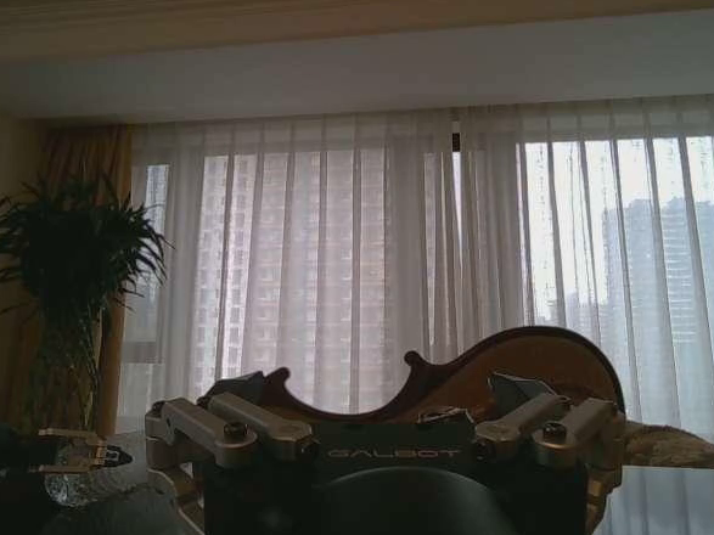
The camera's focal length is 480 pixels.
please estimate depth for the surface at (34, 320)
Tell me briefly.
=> The surface at (34, 320) has a depth from the camera of 103.2in.
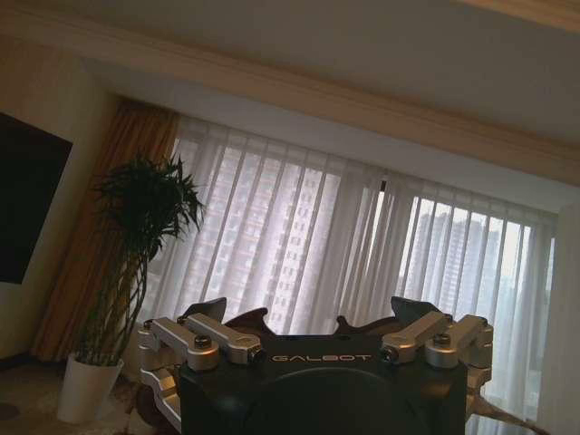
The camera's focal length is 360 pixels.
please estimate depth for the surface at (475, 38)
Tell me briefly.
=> The surface at (475, 38) has a depth from the camera of 65.7in.
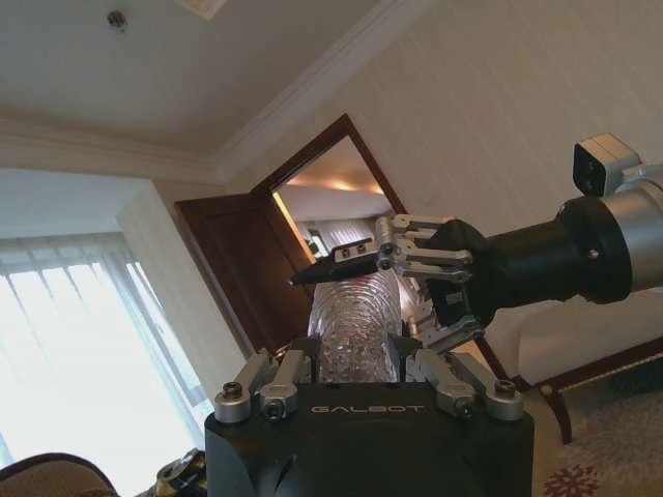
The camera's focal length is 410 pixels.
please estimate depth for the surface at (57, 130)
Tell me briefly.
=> The surface at (57, 130) has a depth from the camera of 79.8in.
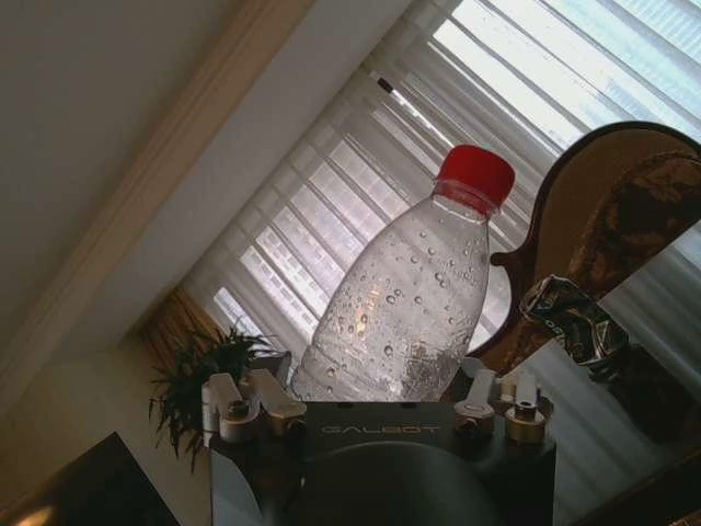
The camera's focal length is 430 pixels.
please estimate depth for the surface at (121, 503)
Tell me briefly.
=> The surface at (121, 503) has a depth from the camera of 83.3in.
